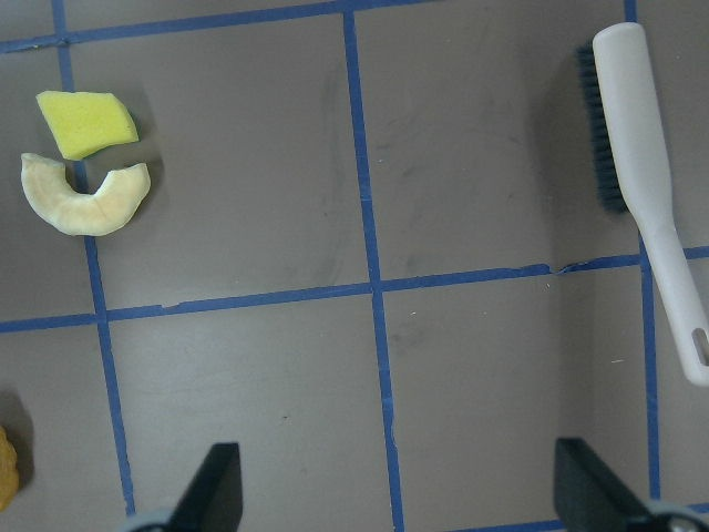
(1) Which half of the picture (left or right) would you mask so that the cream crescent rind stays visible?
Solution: right
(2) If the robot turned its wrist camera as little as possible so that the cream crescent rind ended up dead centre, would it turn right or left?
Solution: left
